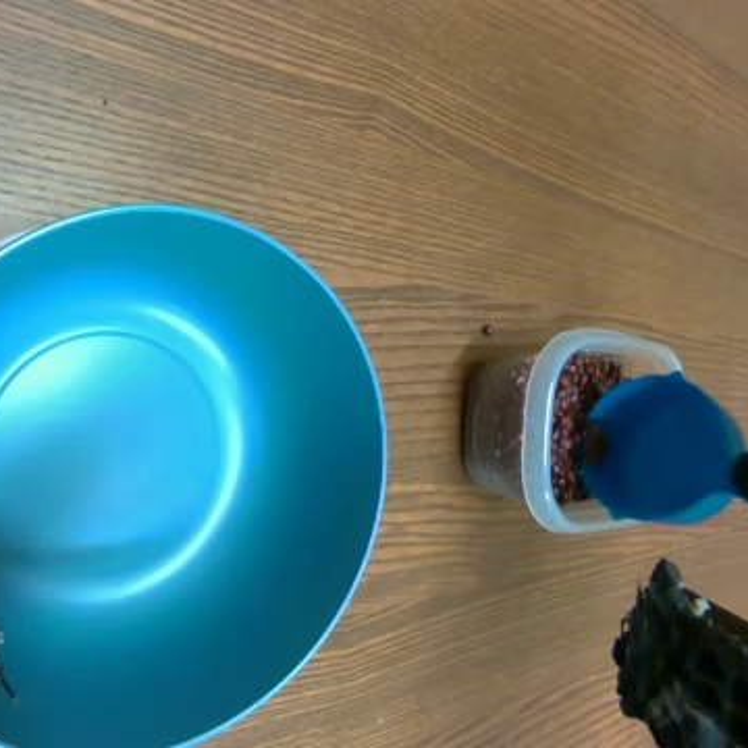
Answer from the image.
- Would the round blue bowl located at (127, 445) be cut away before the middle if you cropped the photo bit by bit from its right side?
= no
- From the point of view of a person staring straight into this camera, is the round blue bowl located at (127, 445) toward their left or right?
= right
